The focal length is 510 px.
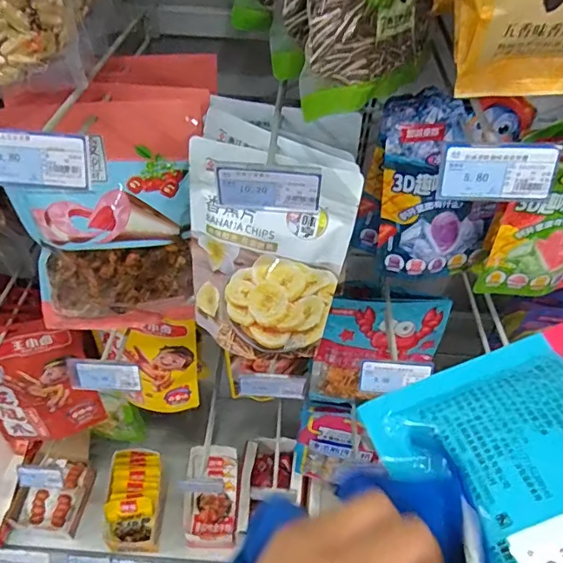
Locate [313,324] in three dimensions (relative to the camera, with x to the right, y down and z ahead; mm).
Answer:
(34, 46, 542)

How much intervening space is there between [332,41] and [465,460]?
28.5 cm

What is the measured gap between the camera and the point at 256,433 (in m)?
1.37

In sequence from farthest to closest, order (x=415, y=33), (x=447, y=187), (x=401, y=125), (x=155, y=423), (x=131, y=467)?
(x=155, y=423)
(x=131, y=467)
(x=401, y=125)
(x=415, y=33)
(x=447, y=187)

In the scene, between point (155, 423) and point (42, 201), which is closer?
point (42, 201)

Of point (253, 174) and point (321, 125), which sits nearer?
point (253, 174)

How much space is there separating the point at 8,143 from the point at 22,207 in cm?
17.4

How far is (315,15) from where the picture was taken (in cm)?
34.3

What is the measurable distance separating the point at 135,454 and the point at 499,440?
3.387 ft

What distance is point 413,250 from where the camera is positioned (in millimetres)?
547

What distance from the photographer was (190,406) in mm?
892

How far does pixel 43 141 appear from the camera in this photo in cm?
37.3

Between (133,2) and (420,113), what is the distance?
1.269 feet

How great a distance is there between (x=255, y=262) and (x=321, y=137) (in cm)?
14.6

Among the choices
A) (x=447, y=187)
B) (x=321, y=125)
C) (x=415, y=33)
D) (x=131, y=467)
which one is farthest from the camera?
(x=131, y=467)

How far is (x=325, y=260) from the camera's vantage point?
49.1 centimetres

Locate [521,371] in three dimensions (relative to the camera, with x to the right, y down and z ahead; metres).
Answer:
(0.141, 0.053, 0.297)

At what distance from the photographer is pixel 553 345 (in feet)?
1.00

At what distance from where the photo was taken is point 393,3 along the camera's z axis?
376 mm

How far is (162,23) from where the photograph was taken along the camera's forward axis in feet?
2.09

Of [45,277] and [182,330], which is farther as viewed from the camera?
[182,330]

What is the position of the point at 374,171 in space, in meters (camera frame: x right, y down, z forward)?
(0.096, -0.113, 0.520)

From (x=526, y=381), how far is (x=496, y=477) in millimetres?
60
